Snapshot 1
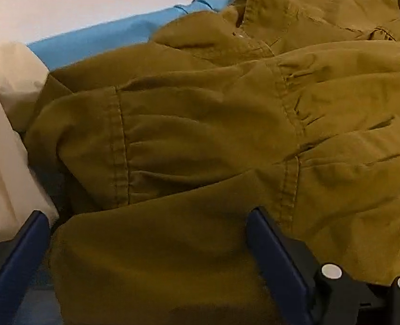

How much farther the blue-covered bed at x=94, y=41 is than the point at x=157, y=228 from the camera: twelve centimetres.
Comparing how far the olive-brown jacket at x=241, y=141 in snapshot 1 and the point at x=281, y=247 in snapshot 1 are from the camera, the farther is the olive-brown jacket at x=241, y=141 in snapshot 1.
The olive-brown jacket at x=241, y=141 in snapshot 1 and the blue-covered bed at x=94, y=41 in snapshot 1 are nineteen centimetres apart.
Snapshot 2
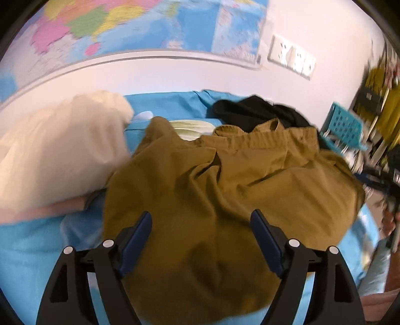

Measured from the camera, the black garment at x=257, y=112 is thirty-three centimetres away.
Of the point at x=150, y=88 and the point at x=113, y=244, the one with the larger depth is the point at x=150, y=88.
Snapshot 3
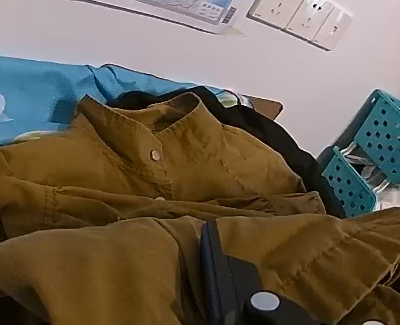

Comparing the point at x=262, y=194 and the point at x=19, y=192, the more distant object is the point at x=262, y=194.
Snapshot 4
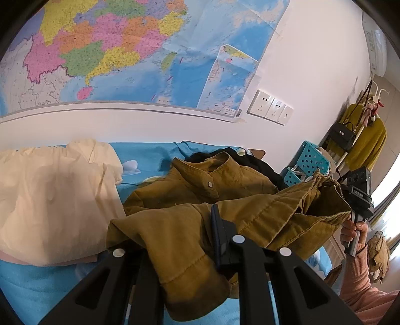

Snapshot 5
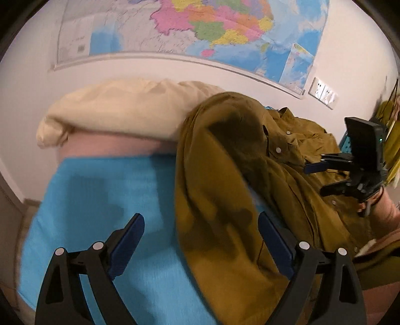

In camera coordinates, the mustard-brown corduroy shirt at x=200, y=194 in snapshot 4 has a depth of thirty-three centimetres.
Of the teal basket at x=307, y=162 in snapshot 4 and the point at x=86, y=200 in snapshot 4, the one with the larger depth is the teal basket at x=307, y=162 in snapshot 4.
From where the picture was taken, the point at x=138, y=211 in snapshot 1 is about thirteen centimetres away.
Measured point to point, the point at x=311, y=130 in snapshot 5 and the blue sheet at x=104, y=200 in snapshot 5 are sixty centimetres apart.
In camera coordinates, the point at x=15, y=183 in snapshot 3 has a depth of twenty-three centimetres.
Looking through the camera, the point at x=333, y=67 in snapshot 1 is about eighteen centimetres away.
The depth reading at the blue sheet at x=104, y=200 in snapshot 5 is sixteen centimetres.
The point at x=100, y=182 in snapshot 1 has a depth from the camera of fourteen centimetres.
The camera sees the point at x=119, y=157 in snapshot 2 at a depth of fifteen centimetres.
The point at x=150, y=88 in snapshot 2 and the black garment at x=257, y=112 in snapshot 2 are twenty-six centimetres apart.
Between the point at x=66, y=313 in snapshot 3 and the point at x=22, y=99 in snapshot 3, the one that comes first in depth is the point at x=66, y=313 in snapshot 3.
